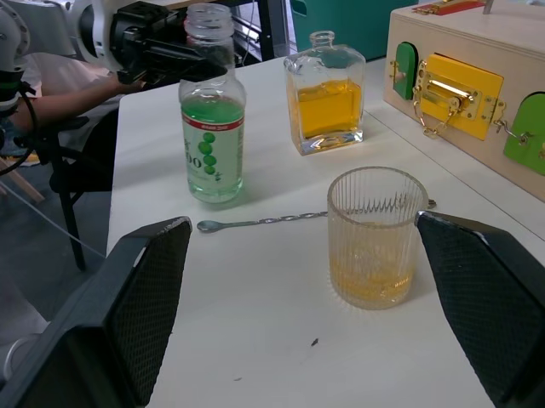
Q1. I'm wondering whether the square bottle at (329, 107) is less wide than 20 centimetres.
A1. Yep

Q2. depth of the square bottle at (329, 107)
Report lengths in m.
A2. About 0.420 metres.

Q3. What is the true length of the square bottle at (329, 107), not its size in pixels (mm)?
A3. Looks like 146 millimetres.

